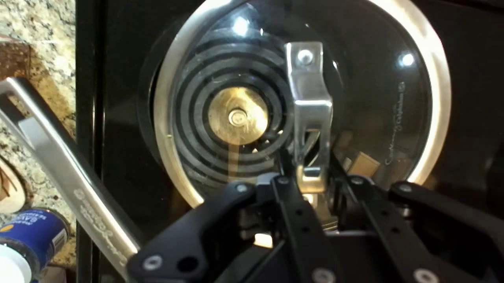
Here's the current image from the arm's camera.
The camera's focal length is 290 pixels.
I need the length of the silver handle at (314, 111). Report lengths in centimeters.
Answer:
Roughly 7.8 centimeters
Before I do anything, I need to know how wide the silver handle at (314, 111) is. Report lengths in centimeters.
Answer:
Roughly 1.8 centimeters
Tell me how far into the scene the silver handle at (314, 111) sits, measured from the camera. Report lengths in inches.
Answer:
Roughly 5.4 inches
